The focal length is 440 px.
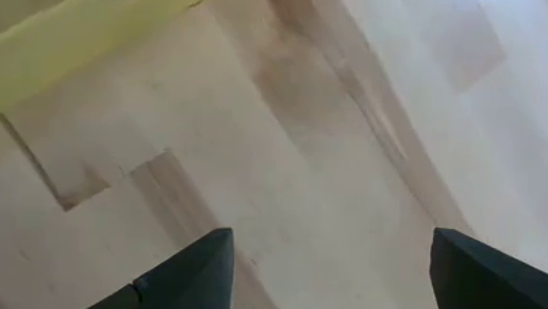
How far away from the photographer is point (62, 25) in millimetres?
114

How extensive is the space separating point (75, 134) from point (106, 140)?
1.1 cm

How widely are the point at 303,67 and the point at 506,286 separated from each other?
0.140 m

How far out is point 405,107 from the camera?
20.8cm

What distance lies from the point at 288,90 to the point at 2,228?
0.119 m

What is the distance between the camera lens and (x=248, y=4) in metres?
0.191

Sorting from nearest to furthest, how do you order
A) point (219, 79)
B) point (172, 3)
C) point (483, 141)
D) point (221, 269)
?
point (221, 269) → point (172, 3) → point (219, 79) → point (483, 141)

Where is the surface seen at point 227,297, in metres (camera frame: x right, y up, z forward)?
(-0.010, -0.032, 0.098)

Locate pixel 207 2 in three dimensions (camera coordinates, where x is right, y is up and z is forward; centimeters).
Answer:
(-2.7, 6.2, 18.6)

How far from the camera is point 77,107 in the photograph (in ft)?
0.544

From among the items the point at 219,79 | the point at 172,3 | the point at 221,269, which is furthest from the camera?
the point at 219,79

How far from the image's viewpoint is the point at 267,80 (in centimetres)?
18.9

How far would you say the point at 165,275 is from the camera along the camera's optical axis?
78 mm

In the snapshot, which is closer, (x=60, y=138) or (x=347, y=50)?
(x=60, y=138)

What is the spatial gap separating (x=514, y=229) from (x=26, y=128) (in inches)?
8.88

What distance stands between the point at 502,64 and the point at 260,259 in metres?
0.164

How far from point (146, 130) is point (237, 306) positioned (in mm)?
77

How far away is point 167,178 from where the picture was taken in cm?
17.2

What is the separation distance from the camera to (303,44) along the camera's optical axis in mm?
196

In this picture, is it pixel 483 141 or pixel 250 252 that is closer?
pixel 250 252

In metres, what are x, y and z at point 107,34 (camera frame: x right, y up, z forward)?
(-0.054, 0.039, 0.148)

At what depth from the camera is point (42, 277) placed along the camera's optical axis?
0.510 ft

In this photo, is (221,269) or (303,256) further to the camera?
(303,256)
